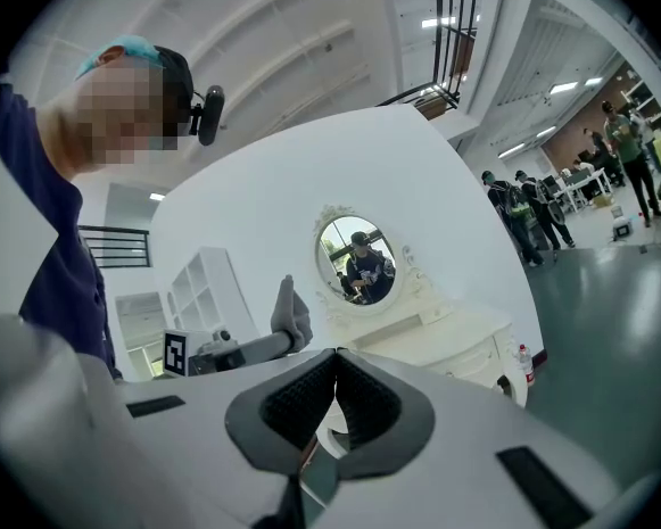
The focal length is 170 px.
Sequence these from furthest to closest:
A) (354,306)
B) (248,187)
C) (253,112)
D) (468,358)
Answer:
(253,112)
(248,187)
(354,306)
(468,358)

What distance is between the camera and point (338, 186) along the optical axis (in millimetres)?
1027

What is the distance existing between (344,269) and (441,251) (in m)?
0.575

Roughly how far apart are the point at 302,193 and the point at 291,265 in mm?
497

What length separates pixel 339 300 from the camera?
1.037 m

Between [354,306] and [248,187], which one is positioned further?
[248,187]

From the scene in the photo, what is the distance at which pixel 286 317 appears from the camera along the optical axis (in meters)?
0.209

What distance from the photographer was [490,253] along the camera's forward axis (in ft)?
2.399

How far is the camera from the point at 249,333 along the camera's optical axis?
1233 millimetres

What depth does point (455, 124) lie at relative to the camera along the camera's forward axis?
1.784m

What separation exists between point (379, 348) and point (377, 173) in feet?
3.284

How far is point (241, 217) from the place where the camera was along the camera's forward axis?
52.01 inches

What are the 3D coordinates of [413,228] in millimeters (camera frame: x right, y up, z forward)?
(462, 203, 882)

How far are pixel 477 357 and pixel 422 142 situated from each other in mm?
1156

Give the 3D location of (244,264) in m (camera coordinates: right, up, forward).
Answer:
(-0.703, -0.001, 1.317)

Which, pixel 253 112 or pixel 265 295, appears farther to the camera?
pixel 253 112

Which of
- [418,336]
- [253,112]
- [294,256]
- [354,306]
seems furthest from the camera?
[253,112]

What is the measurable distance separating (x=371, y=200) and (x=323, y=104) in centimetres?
465.2

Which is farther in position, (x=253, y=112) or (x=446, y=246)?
(x=253, y=112)

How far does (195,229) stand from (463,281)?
240.8 cm

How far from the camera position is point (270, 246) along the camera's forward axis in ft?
3.985

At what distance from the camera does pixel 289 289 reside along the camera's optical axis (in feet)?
0.713

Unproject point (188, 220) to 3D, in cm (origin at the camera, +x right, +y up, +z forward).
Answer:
(-166.9, 51.1, 165.7)
